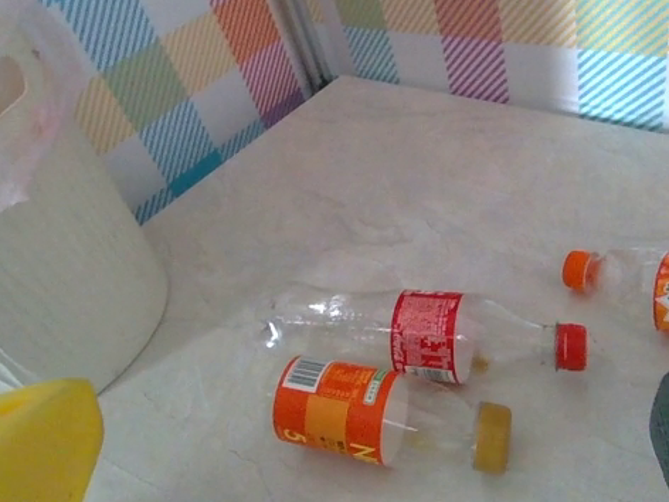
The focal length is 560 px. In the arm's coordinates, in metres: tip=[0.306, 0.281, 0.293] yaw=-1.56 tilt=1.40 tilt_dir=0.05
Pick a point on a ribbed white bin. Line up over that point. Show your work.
Ribbed white bin: at (48, 291)
Going straight down, the gripper lands: below the image
Gap right in the image ≈ -0.299 m
Gap up in the image ≈ 0.246 m
Image right, in the arm's axes = (cos(yaw), sin(yaw)) = (cos(-1.56), sin(-1.56)) = (0.011, -1.000)
Image up, in the arm's axes = (-sin(yaw), cos(yaw)) = (1.000, 0.011)
Move = gap right × image right + gap up × image up = -0.299 × (0.011, -1.000) + 0.246 × (1.000, 0.011) = (0.243, 0.302) m
Target = tip + move = (0.306, 0.281) + (0.243, 0.302) = (0.549, 0.583) m
Length of the move = √(0.243² + 0.302²) = 0.388 m
Lined up already (within 0.02 m)? 0.388 ≥ 0.02, so no
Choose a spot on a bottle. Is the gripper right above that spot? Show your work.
Bottle: at (435, 335)
Going straight down, the gripper lands: below the image
Gap right in the image ≈ -0.012 m
Gap up in the image ≈ 0.190 m
Image right, in the arm's axes = (cos(yaw), sin(yaw)) = (cos(-1.56), sin(-1.56)) = (0.011, -1.000)
Image up, in the arm's axes = (-sin(yaw), cos(yaw)) = (1.000, 0.011)
Move = gap right × image right + gap up × image up = -0.012 × (0.011, -1.000) + 0.190 × (1.000, 0.011) = (0.190, 0.014) m
Target = tip + move = (0.306, 0.281) + (0.190, 0.014) = (0.496, 0.295) m
Length of the move = √(0.190² + 0.014²) = 0.191 m
Lined up (within 0.02 m)? 0.191 ≥ 0.02, so no
